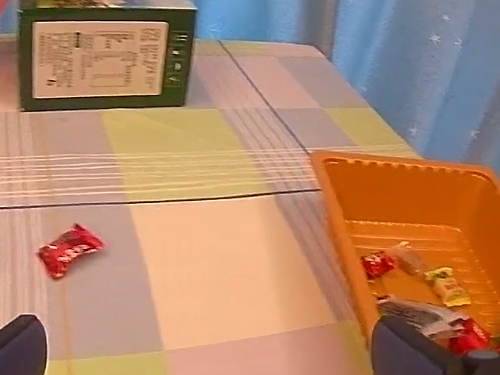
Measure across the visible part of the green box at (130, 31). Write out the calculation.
Actual size: about 20.2 cm
Edge pixels: (18, 35), (194, 30)
Size in pixels = sqrt((194 - 18)^2 + (35 - 30)^2) = 176 px
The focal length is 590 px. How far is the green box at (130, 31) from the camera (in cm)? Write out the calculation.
Distance from the camera = focal length * actual size / size in pixels = 590 * 20.2 / 176 = 67.7 cm
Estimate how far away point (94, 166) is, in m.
0.593
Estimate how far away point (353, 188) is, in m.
0.565
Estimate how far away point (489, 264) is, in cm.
53.8
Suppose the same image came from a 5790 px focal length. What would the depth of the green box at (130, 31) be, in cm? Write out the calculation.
Distance from the camera = focal length * actual size / size in pixels = 5790 * 20.2 / 176 = 664.5 cm
